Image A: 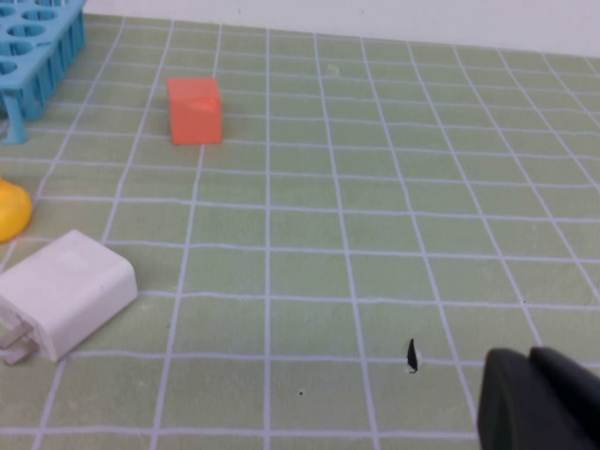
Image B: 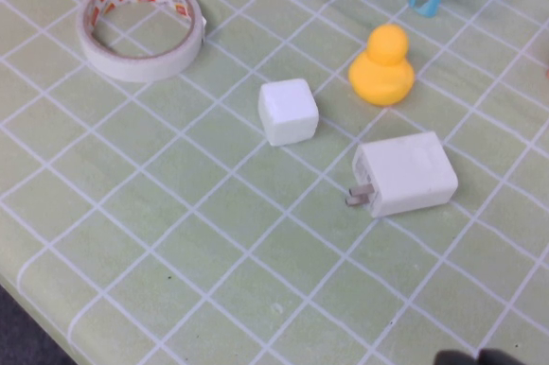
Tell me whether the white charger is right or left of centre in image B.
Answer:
Right
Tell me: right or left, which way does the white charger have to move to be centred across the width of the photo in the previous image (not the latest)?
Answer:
Right
